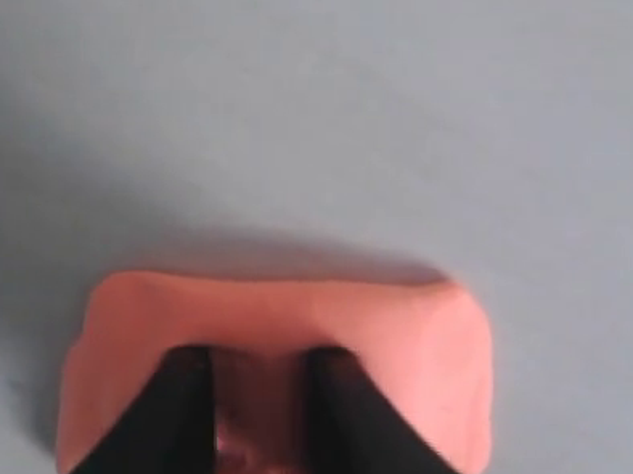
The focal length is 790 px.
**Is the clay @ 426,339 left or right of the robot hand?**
right

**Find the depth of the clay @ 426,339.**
~11.3 cm

